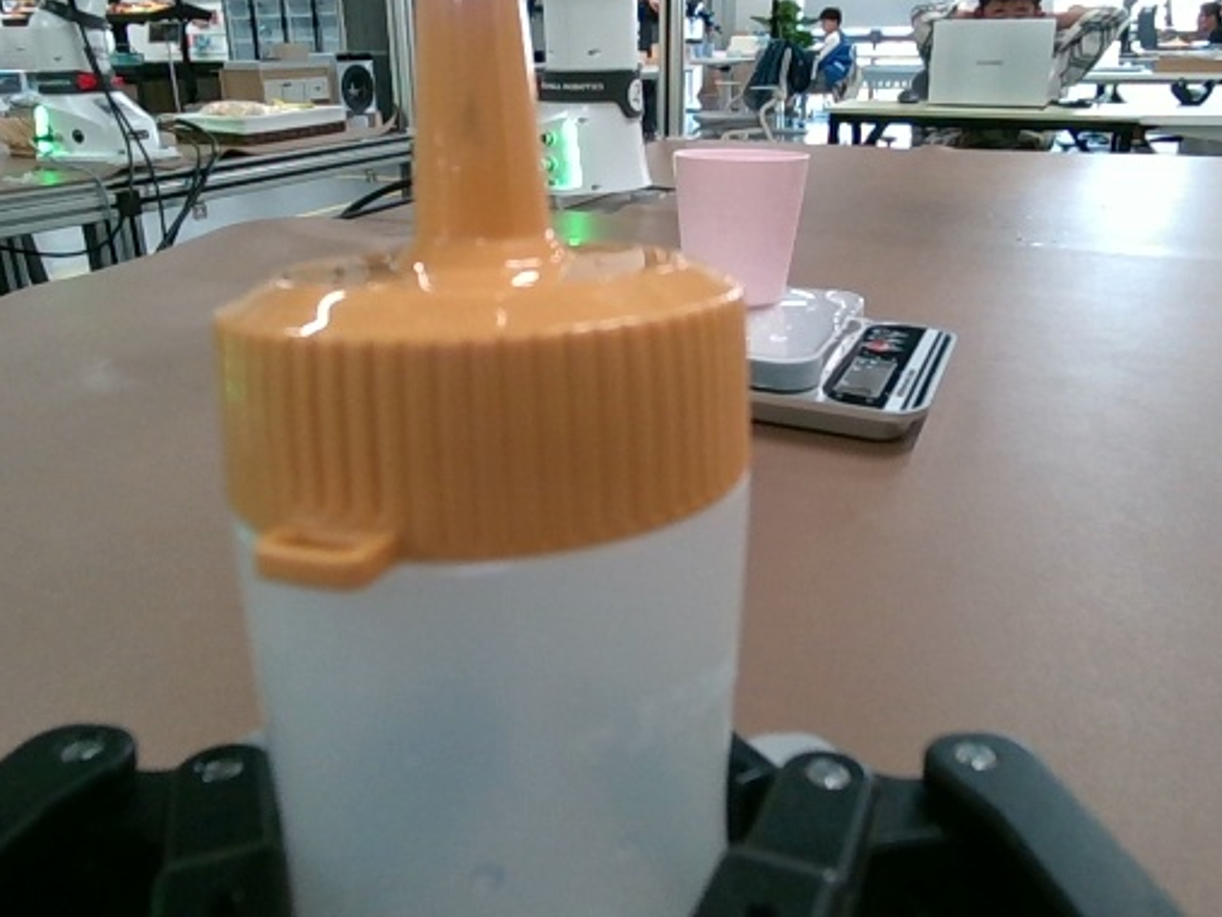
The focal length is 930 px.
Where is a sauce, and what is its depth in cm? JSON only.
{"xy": [487, 557], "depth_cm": 7.7}
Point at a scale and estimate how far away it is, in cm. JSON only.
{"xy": [847, 362], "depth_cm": 48.9}
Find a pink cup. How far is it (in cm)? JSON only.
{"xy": [742, 225], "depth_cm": 50.3}
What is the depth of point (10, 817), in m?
0.087
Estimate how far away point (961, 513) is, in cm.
37.3
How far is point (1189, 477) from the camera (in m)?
0.402
